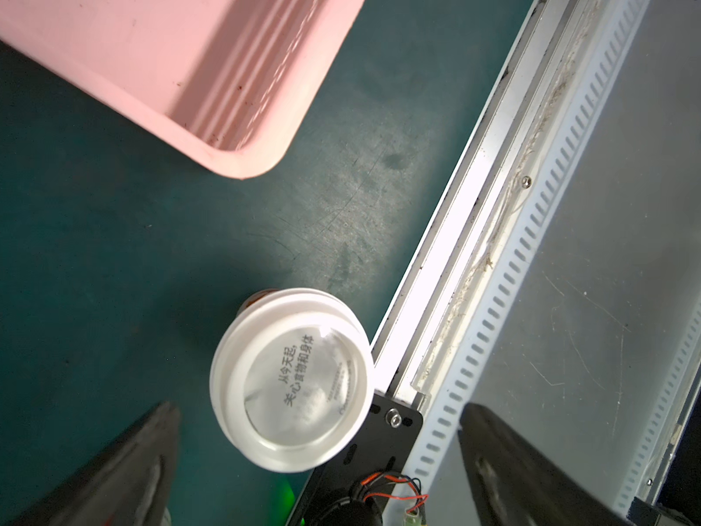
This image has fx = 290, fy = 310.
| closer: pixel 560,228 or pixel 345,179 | pixel 345,179 |
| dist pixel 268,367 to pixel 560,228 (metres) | 0.294 |
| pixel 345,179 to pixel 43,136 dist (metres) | 0.159 |
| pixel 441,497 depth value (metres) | 0.268 |
